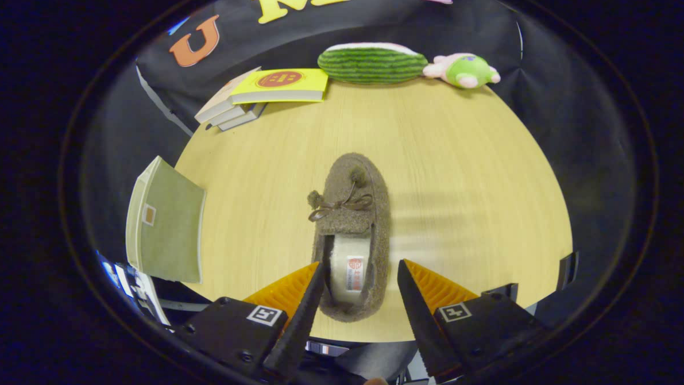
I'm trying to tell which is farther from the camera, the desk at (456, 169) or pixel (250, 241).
Pixel (250, 241) lies farther out.

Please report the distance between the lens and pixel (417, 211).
Depth: 240 mm.

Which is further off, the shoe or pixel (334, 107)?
Pixel (334, 107) is the more distant one.

